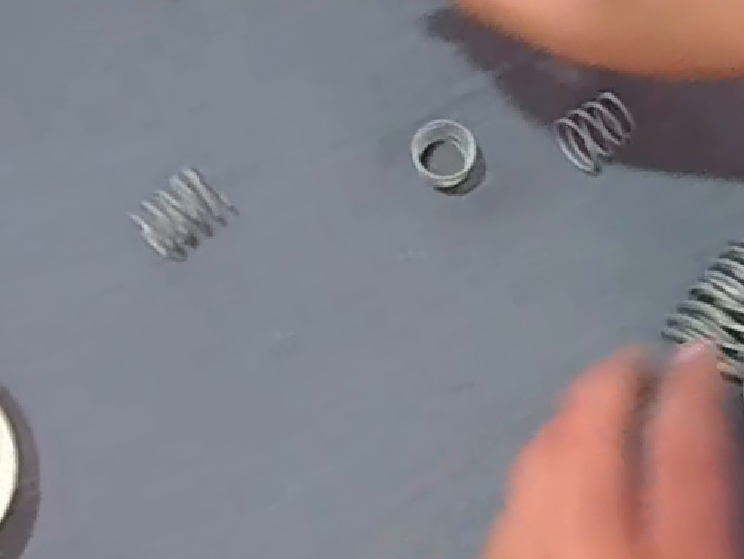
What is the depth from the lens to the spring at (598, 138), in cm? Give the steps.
Edges: (564, 156), (631, 112)
True size across the line of sight ≈ 3.1 cm
Size in pixels = √((631 - 564)² + (156 - 112)²) = 80 px
Focal length ≈ 940 px
Depth = focal length · true size / size in pixels = 940 · 3.1 / 80 = 36.4 cm
